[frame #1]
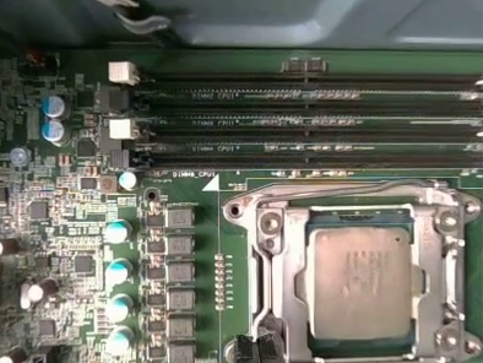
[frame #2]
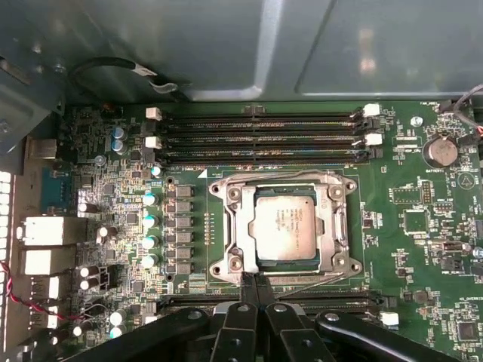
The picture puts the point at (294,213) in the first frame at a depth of nineteen centimetres.
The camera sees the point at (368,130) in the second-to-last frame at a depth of nineteen centimetres.
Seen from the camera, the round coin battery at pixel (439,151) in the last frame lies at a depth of twenty-one centimetres.
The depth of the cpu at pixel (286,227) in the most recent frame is twenty centimetres.
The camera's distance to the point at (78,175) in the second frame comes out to twenty-one centimetres.
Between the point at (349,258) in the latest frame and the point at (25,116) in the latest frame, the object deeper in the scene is the point at (349,258) in the latest frame.
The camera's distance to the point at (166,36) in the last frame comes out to fifteen centimetres.
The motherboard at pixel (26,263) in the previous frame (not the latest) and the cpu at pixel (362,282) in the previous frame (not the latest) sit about thirteen centimetres from each other.
